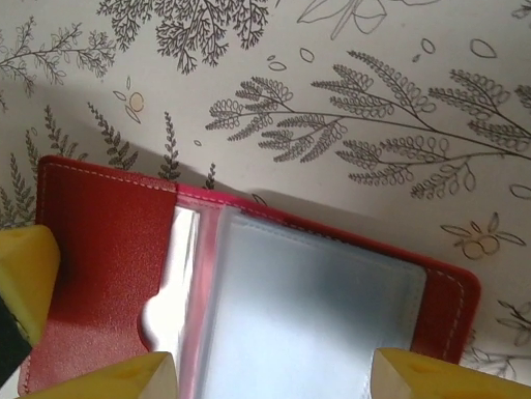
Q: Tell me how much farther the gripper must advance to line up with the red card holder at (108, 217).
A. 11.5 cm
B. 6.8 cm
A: B
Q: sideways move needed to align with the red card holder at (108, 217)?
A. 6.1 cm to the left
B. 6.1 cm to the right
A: A
